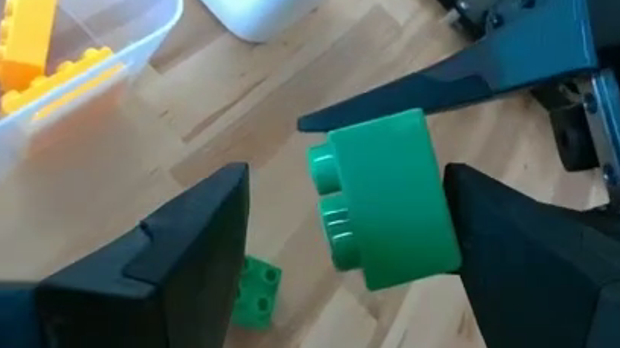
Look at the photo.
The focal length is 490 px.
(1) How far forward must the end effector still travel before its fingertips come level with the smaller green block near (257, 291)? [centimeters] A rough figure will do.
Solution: 12 centimeters
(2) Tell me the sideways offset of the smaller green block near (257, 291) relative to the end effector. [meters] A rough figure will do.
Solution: left 0.04 meters
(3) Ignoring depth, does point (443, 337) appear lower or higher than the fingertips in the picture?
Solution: lower
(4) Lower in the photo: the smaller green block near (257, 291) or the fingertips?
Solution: the smaller green block near (257, 291)
